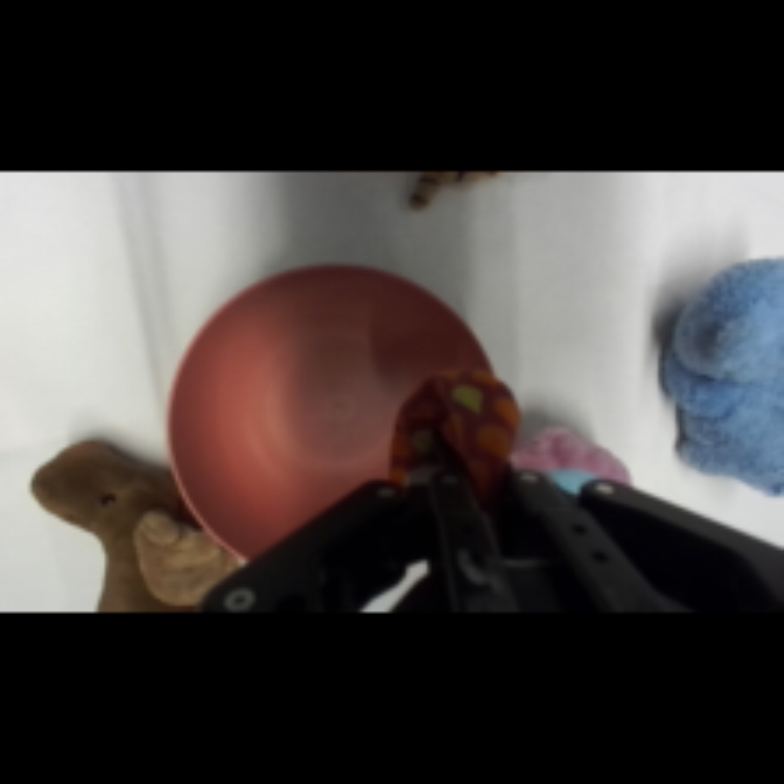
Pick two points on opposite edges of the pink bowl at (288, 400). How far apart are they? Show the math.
Actual span ≈ 16.5 cm
Edges: (189, 506), (412, 284)
Apparent span = √((412 − 189)² + (506 − 284)²) = 315 px
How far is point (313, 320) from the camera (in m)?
0.248
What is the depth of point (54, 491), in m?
0.232
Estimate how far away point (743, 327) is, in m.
0.221
